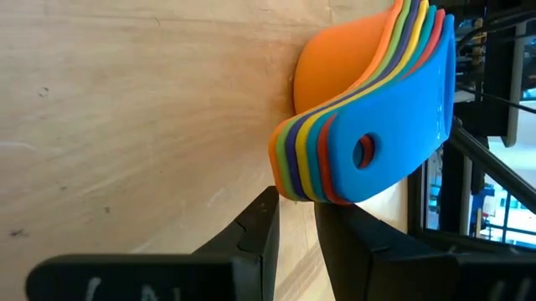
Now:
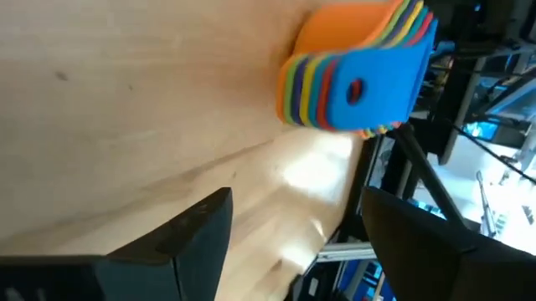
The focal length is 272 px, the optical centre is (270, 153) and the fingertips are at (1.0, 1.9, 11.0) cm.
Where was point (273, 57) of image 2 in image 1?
[272, 109]
